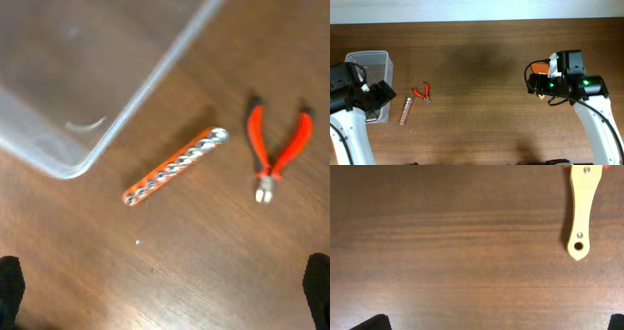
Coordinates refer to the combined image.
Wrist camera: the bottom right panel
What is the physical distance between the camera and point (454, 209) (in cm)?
31.1

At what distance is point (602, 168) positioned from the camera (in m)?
0.242

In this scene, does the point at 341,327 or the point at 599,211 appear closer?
the point at 599,211

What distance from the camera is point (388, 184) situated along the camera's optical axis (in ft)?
1.106

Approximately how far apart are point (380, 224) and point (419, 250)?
75mm

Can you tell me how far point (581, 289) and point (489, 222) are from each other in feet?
0.479

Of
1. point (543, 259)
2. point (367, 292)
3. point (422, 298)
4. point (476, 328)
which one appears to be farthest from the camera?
point (367, 292)

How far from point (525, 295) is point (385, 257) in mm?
211

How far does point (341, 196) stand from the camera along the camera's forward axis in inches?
14.19

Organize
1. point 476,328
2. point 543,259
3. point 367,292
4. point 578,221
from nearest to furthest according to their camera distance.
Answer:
point 578,221
point 543,259
point 476,328
point 367,292

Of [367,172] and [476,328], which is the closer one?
[476,328]

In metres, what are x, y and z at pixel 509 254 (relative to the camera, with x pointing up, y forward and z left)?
(-0.009, 0.292, -0.044)

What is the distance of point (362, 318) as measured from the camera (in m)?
0.359

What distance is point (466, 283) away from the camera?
311 mm

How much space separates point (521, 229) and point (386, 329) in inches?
8.65

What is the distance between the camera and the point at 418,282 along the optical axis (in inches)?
13.00

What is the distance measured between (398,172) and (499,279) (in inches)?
8.36

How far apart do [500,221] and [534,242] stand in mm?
52

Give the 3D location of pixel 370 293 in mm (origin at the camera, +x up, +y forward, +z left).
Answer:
(-70, 353, 160)

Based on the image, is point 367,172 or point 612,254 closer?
point 612,254

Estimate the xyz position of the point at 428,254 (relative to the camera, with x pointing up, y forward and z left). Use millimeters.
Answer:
(-9, 324, 67)

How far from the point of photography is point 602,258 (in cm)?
26.1

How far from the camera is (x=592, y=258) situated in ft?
0.868
